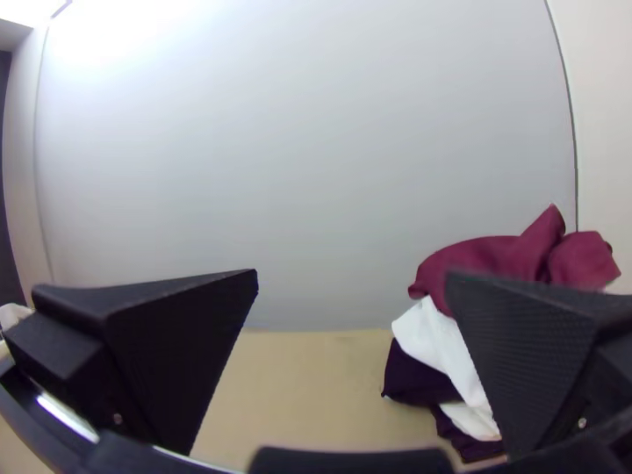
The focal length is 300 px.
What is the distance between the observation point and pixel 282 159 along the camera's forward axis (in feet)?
2.13

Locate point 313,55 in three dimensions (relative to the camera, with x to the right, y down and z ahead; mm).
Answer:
(-15, -396, 580)

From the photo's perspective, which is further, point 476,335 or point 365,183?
point 365,183

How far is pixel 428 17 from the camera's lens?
508 millimetres

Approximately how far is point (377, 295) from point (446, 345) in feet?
1.40

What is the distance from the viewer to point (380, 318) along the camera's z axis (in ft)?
2.28

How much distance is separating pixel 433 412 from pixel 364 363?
0.16m

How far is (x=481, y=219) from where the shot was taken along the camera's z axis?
0.60 m

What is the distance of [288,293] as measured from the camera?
0.72 meters

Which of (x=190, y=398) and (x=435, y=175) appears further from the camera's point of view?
(x=435, y=175)

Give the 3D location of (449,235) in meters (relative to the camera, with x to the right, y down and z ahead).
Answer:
(0.295, 0.002, 0.624)

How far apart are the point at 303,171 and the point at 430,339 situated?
18.02 inches

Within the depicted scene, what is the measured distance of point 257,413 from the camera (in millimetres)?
373

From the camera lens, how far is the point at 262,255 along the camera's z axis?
0.71 meters

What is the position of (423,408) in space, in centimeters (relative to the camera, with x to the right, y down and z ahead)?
(13.3, 23.4, 33.7)

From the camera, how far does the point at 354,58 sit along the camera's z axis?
566mm

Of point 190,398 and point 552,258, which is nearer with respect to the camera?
point 190,398

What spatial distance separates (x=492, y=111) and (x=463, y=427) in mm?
615

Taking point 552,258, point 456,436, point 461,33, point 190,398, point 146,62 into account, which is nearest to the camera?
point 190,398

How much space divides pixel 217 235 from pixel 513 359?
722 mm

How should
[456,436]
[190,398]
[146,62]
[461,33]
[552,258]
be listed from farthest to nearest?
[146,62]
[461,33]
[456,436]
[552,258]
[190,398]

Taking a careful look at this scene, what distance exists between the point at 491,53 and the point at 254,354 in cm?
81.6

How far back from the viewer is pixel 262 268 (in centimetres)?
71.5
